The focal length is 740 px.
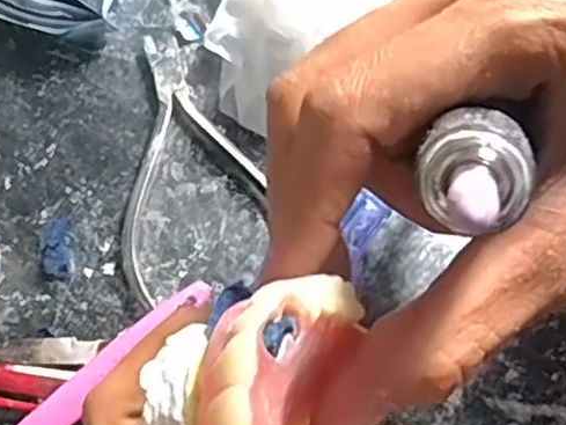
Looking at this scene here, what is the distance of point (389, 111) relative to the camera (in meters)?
0.13

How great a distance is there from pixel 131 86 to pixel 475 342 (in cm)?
21.1

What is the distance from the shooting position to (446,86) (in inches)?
5.14

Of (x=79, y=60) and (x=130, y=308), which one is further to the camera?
(x=79, y=60)

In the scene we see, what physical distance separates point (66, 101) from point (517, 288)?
22.1 centimetres

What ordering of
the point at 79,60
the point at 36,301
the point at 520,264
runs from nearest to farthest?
the point at 520,264 < the point at 36,301 < the point at 79,60

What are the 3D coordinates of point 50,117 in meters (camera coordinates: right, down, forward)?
(-0.099, -0.040, 0.305)

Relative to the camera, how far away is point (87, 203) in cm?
29.5

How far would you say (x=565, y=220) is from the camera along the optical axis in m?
0.14

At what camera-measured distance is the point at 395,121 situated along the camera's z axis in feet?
0.44

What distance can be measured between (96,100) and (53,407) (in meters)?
0.13

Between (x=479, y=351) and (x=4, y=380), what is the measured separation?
0.18 metres

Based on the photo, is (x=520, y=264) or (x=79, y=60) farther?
(x=79, y=60)

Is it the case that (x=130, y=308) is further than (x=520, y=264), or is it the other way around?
(x=130, y=308)

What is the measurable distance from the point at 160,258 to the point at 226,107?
2.76 inches

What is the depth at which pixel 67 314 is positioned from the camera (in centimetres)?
28.2

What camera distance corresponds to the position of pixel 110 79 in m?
0.31

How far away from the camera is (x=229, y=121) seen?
31.0 centimetres

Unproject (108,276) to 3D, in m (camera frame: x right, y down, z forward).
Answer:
(-0.068, 0.025, 0.286)

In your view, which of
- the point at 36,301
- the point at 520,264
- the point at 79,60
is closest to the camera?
the point at 520,264

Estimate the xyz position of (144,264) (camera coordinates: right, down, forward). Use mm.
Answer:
(-55, 20, 289)

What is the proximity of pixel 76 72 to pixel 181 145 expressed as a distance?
57mm

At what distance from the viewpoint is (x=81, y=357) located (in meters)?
0.27
